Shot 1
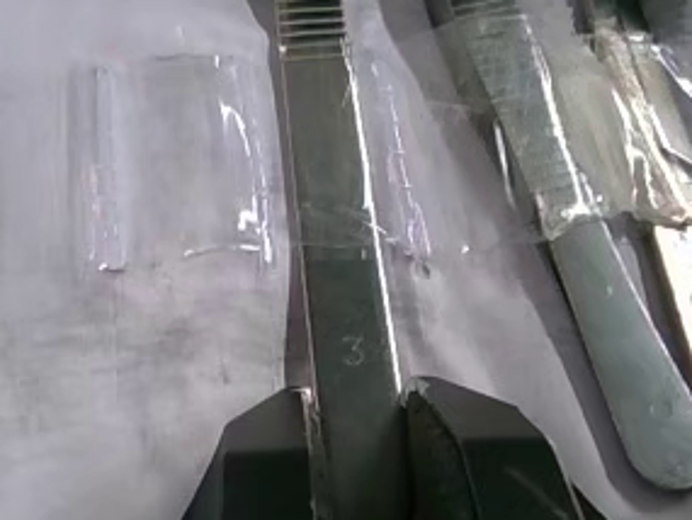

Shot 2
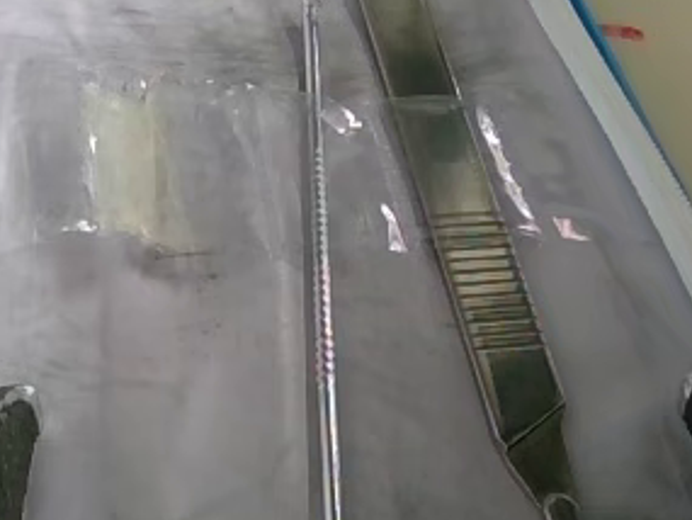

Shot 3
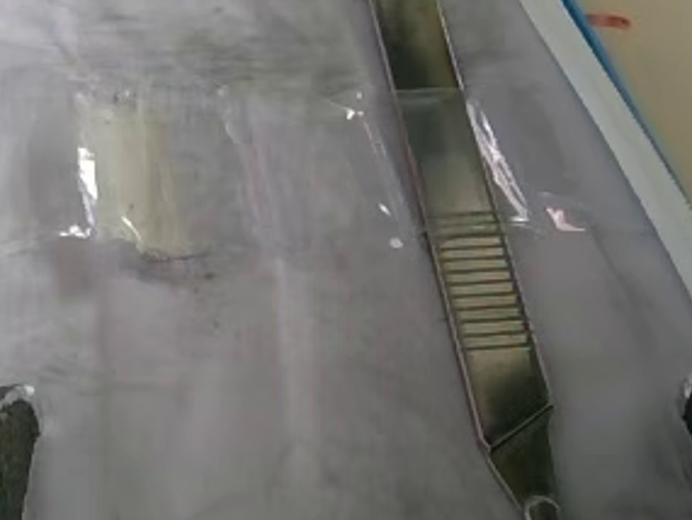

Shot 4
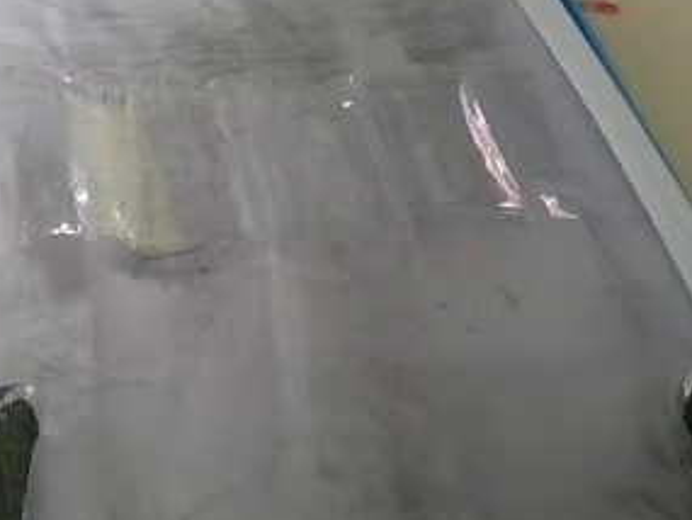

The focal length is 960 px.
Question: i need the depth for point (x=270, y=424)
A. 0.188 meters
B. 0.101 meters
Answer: B

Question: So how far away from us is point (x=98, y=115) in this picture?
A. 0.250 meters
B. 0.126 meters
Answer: B

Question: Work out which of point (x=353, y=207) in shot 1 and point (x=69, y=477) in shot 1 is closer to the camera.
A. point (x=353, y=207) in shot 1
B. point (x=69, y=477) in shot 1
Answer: B

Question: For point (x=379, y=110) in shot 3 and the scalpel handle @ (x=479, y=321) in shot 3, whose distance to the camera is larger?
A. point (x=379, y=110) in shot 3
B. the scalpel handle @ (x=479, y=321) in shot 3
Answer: A

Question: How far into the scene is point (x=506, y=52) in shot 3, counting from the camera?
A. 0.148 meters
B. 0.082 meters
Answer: A

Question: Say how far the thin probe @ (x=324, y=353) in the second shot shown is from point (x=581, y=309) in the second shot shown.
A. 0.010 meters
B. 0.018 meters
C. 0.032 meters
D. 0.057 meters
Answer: C

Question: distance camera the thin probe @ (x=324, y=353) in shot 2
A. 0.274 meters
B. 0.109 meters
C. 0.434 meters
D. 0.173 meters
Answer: B

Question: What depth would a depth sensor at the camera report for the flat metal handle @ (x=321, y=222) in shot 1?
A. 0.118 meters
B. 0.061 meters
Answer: A

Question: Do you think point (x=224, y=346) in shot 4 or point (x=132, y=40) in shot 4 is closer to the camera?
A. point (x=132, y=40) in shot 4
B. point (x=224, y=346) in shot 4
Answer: B

